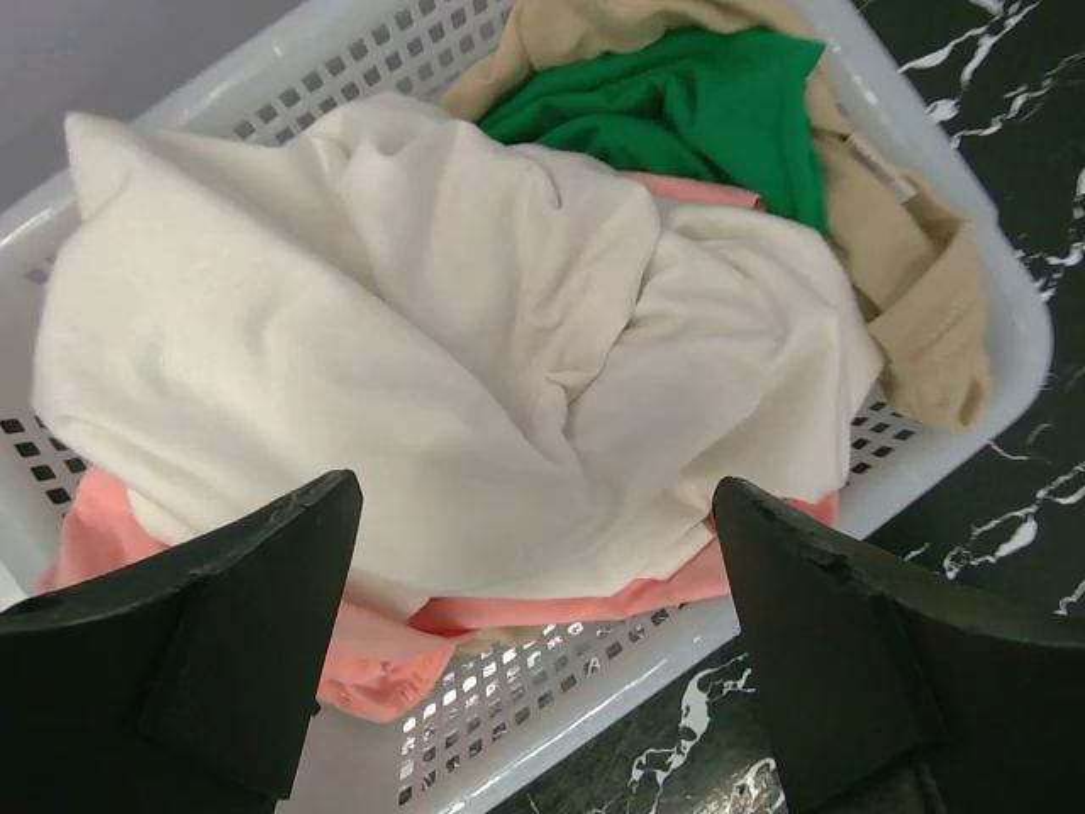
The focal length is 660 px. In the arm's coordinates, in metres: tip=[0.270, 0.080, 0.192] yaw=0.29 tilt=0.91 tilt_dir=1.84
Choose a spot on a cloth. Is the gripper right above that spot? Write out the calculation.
Cloth: pixel (909, 255)
Spot straight below the gripper: (533, 484)
Gap right in the image ~ 0.125 m
Gap up in the image ~ 0.076 m
Image right, in the arm's axes = (cos(yaw), sin(yaw)) = (cos(0.29), sin(0.29)) = (0.958, 0.286)
Image up, in the arm's axes = (-sin(yaw), cos(yaw)) = (-0.286, 0.958)
Move = gap right * image right + gap up * image up = 0.125 * (0.958, 0.286) + 0.076 * (-0.286, 0.958) = (0.098, 0.109) m
Goal = tip + move = (0.270, 0.080) + (0.098, 0.109) = (0.368, 0.189) m
Length of the move = sqrt(0.098**2 + 0.109**2) = 0.147 m
Lined up (within 0.02 m)? 0.147 >= 0.02, so no
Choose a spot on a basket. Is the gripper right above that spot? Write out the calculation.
Basket: pixel (506, 713)
Spot straight below the gripper: (533, 484)
Gap right in the image ~ -0.008 m
Gap up in the image ~ -0.087 m
Image right, in the arm's axes = (cos(yaw), sin(yaw)) = (cos(0.29), sin(0.29)) = (0.958, 0.286)
Image up, in the arm's axes = (-sin(yaw), cos(yaw)) = (-0.286, 0.958)
Move = gap right * image right + gap up * image up = -0.008 * (0.958, 0.286) + (-0.087) * (-0.286, 0.958) = (0.017, -0.086) m
Goal = tip + move = (0.270, 0.080) + (0.017, -0.086) = (0.287, -0.006) m
Length of the move = sqrt(0.017**2 + (-0.086)**2) = 0.088 m
Lined up (within 0.02 m)? 0.088 >= 0.02, so no
